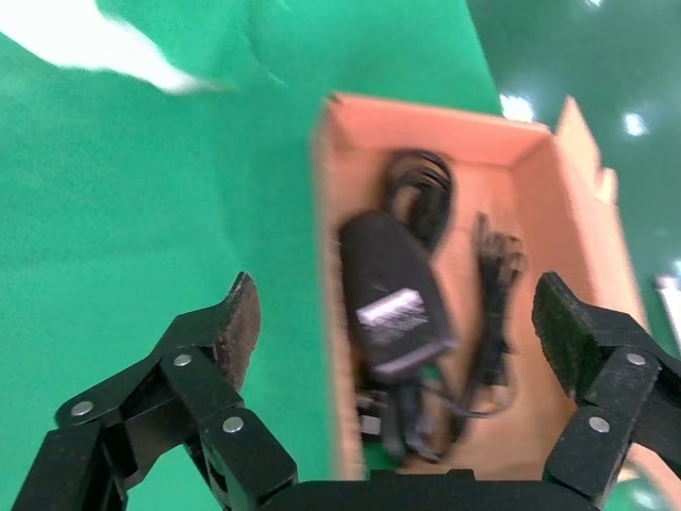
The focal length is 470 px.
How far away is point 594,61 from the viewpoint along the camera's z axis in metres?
1.56

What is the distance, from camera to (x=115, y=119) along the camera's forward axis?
300 millimetres

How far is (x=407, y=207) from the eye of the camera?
13.79 inches

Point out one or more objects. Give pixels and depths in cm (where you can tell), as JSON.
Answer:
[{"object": "power cord", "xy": [493, 280]}, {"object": "mouse", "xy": [393, 305], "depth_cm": 26.3}, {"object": "coiled black cable", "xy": [419, 186]}]

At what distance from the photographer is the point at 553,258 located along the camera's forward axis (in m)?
0.35

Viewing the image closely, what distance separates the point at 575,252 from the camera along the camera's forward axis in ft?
1.10

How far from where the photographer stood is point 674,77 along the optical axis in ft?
4.96

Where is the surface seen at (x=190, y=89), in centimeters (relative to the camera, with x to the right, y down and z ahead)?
(-10.2, -11.3, 32.4)

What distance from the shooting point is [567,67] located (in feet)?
5.10

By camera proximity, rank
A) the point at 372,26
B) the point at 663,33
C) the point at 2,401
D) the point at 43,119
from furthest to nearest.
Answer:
the point at 663,33 → the point at 372,26 → the point at 43,119 → the point at 2,401

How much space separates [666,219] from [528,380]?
47.41 inches

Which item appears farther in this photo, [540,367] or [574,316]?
[540,367]

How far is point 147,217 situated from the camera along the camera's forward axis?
0.29 meters

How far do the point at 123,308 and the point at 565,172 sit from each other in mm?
322

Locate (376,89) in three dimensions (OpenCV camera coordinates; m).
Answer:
(0.030, -0.136, 0.382)

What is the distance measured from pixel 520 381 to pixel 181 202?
0.27 metres

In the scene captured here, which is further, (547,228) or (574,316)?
(547,228)

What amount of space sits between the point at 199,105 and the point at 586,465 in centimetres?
31.6
